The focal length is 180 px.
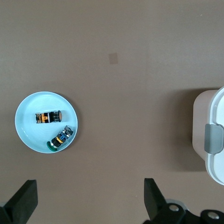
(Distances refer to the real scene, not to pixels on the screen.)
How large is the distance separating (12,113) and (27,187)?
468 mm

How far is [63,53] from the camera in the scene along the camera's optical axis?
20.03 inches

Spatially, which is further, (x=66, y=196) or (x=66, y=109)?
(x=66, y=196)

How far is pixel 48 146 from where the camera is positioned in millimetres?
522

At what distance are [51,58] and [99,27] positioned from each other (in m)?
0.162

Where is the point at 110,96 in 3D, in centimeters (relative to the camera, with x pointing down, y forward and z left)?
(-4.7, 53.0, 0.4)

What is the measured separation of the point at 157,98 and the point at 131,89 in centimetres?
8.0

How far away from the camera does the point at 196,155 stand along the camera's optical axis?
0.563 metres

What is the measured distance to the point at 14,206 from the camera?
11.0 cm

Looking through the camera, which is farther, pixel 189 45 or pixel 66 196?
pixel 66 196

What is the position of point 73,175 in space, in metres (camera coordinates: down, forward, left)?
(0.200, 0.563, 0.124)

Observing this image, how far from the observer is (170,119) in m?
0.545

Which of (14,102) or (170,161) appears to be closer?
(14,102)

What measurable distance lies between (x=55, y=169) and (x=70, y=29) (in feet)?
1.375

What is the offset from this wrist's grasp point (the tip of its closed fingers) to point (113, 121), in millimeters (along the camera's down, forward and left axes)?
(-37, 378, -23)

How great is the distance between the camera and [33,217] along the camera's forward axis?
0.581 m

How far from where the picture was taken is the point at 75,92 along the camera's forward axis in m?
0.526

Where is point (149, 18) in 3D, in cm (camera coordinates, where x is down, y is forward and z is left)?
(-25.7, 50.2, -10.4)

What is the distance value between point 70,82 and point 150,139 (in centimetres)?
29.2

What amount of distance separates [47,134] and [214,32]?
0.559 metres

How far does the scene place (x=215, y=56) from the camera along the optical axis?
1.710ft

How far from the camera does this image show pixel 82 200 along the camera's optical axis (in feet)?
1.892

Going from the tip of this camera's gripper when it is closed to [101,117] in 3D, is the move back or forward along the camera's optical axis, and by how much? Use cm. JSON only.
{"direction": "forward", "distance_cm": 37.6}

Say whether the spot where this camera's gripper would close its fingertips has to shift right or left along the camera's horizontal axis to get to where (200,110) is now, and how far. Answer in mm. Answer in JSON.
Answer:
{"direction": "right", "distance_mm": 237}

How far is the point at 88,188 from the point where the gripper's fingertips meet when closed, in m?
0.451
